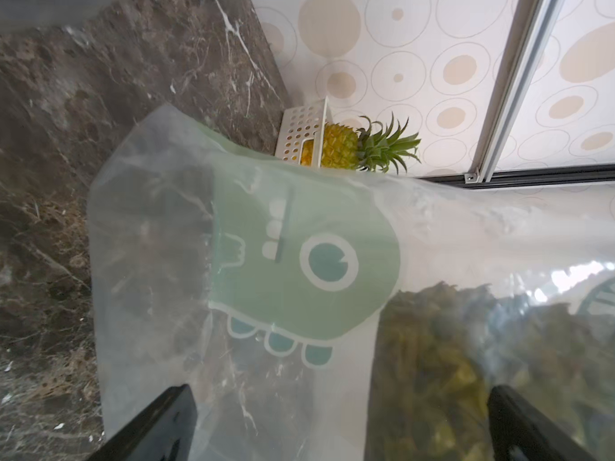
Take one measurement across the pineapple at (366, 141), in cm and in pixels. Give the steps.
Actual size: about 15.4 cm
Edge pixels: (323, 138), (416, 146)
Size in pixels = sqrt((416 - 323)^2 + (146 - 138)^2) = 93 px
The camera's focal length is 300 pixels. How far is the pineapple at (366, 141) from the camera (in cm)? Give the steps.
Distance from the camera = focal length * actual size / size in pixels = 300 * 15.4 / 93 = 49.7 cm
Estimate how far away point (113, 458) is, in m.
0.066
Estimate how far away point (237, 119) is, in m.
0.377
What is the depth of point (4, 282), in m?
0.147
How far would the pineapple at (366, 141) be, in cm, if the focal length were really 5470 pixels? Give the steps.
Distance from the camera = focal length * actual size / size in pixels = 5470 * 15.4 / 93 = 905.8 cm
